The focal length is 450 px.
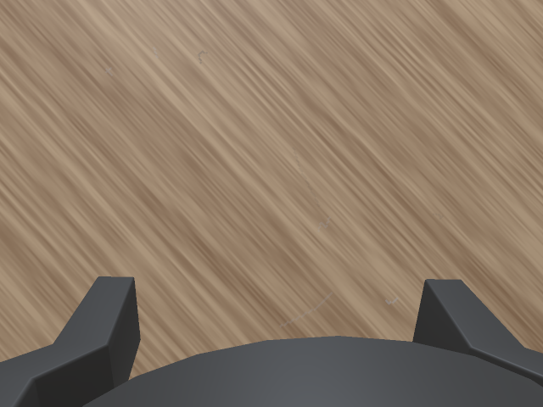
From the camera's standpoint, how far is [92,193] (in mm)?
144

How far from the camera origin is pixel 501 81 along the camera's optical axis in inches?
6.65

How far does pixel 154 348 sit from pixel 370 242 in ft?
0.26

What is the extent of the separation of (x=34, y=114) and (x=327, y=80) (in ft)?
0.33

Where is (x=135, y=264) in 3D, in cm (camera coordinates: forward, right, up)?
(14.3, -4.4, -2.0)

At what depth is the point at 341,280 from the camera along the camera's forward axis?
5.98 inches

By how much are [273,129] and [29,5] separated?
9.3 centimetres

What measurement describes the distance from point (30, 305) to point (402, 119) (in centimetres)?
13.8

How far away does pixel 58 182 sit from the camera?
143 millimetres

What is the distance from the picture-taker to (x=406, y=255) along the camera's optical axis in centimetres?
15.6

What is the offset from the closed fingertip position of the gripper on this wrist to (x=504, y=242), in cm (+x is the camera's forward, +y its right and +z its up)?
(4.5, 7.8, 1.4)

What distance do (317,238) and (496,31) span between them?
10.2 centimetres

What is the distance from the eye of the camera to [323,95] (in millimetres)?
159

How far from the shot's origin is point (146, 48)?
15.2 centimetres

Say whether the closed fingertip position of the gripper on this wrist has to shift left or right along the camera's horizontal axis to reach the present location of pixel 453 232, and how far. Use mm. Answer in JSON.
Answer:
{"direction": "right", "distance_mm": 60}

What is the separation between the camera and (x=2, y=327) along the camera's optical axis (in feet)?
0.44

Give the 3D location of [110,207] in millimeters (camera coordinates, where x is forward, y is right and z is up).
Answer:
(144, -52, -1)

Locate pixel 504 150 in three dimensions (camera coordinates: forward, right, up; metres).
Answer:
(0.166, 0.082, 0.019)

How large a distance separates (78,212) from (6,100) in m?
0.04

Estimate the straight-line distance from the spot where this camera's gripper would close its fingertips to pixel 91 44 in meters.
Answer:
0.11

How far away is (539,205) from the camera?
0.17 m
